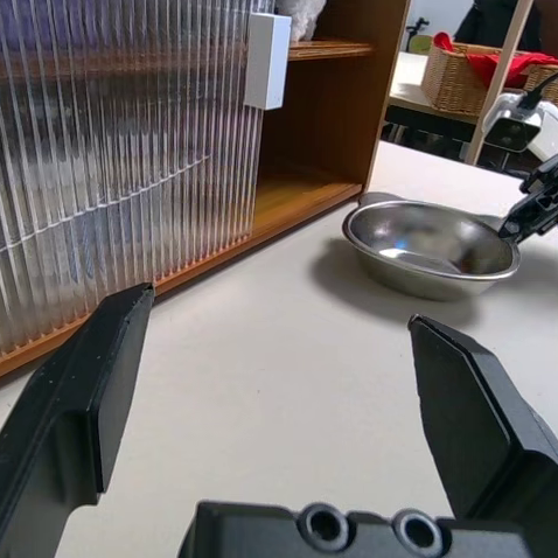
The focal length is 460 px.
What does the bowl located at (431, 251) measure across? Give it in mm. 134 millimeters
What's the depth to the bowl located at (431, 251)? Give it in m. 0.435 meters
